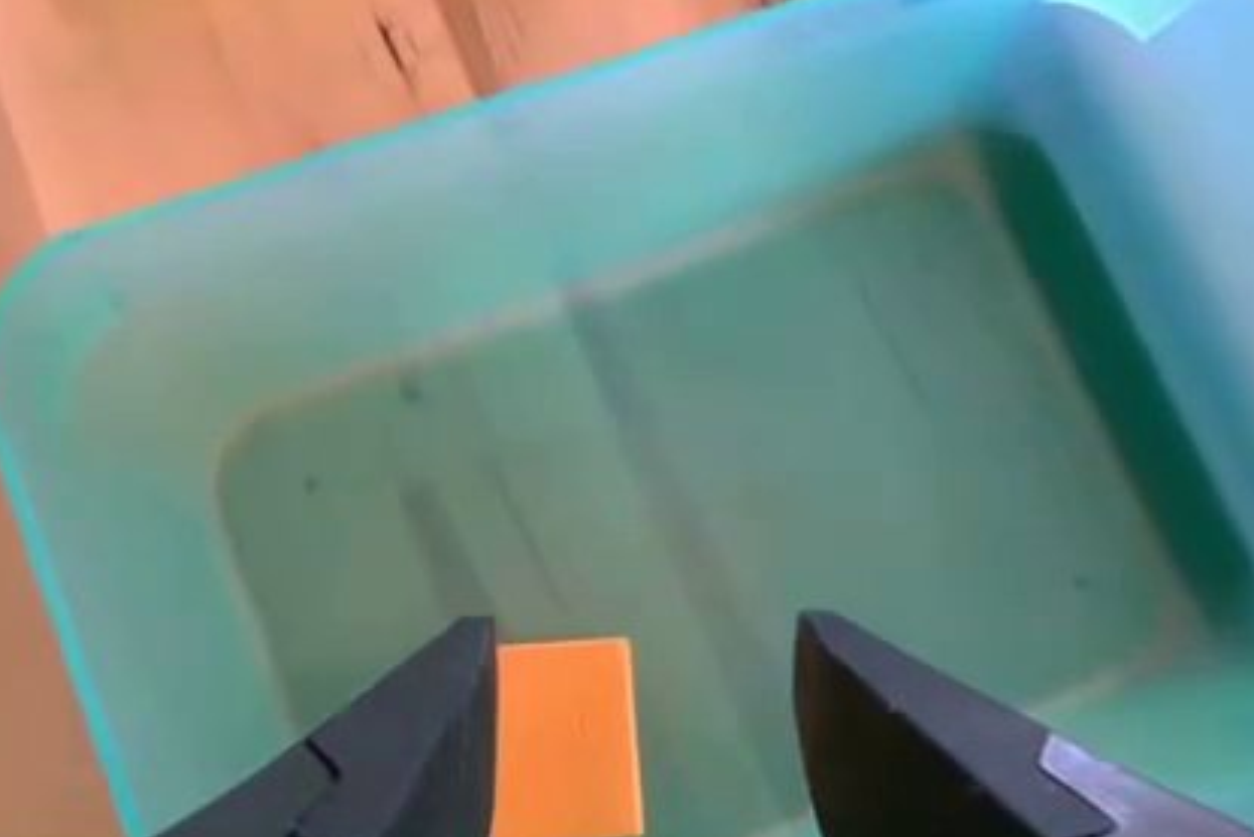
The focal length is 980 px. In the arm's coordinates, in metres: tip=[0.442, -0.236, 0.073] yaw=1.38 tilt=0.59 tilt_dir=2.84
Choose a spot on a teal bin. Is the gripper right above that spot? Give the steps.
Teal bin: pixel (889, 312)
Where the gripper would land: (610, 671)
Error right in the image ≈ 0.062 m
Error up in the image ≈ 0.074 m
Image right, in the arm's axes = (cos(yaw), sin(yaw)) = (cos(1.38), sin(1.38)) = (0.190, 0.982)
Image up, in the arm's axes = (-sin(yaw), cos(yaw)) = (-0.982, 0.190)
Move = error right × image right + error up × image up = 0.062 × (0.190, 0.982) + 0.074 × (-0.982, 0.190) = (-0.061, 0.075) m
Goal = tip + move = (0.442, -0.236) + (-0.061, 0.075) = (0.381, -0.161) m
Distance to move = √((-0.061)² + 0.075²) = 0.097 m
Lined up (within 0.02 m)? 0.097 ≥ 0.02, so no
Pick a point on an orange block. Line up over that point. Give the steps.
Orange block: pixel (566, 708)
Where the gripper would land: (610, 671)
Error right in the image ≈ -0.007 m
Error up in the image ≈ -0.005 m
Image right, in the arm's axes = (cos(yaw), sin(yaw)) = (cos(1.38), sin(1.38)) = (0.190, 0.982)
Image up, in the arm's axes = (-sin(yaw), cos(yaw)) = (-0.982, 0.190)
Move = error right × image right + error up × image up = -0.007 × (0.190, 0.982) + (-0.005) × (-0.982, 0.190) = (0.004, -0.008) m
Goal = tip + move = (0.442, -0.236) + (0.004, -0.008) = (0.446, -0.244) m
Distance to move = √(0.004² + (-0.008)²) = 0.009 m
Lined up before moving (within 0.02 m)? 0.009 < 0.02, so yes
